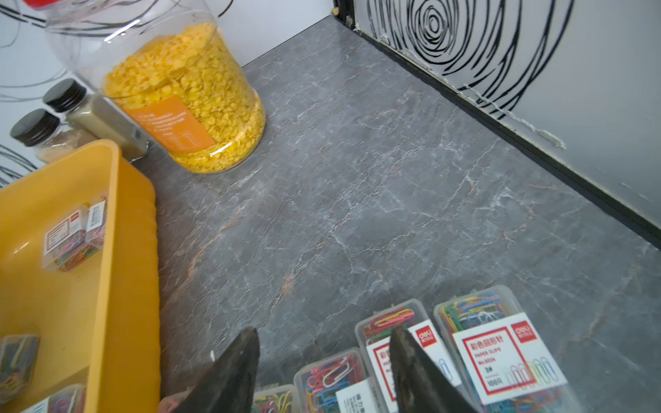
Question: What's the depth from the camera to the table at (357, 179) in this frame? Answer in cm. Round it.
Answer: 25 centimeters

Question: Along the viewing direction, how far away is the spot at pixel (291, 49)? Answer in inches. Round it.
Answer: 16 inches

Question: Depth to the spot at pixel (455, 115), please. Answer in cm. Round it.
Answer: 26 centimeters

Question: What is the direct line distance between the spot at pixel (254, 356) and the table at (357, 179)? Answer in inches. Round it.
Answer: 8 inches

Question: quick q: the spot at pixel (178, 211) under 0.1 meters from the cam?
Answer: no

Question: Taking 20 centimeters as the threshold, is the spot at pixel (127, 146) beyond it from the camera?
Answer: yes

